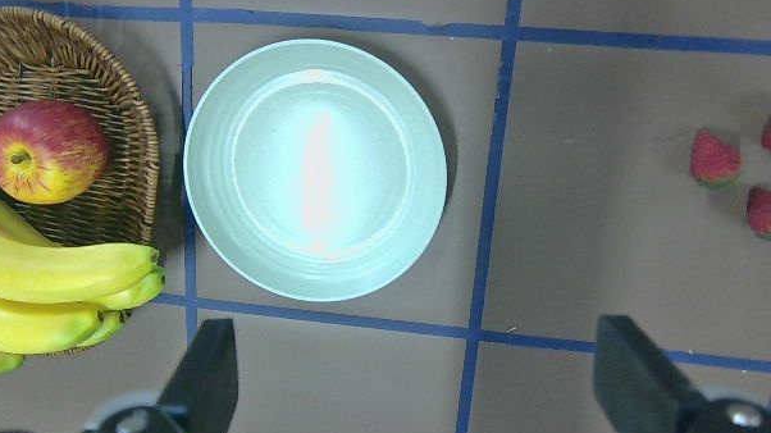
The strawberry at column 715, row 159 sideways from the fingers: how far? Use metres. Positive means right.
+0.21
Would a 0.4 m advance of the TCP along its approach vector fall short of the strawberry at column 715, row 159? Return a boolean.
False
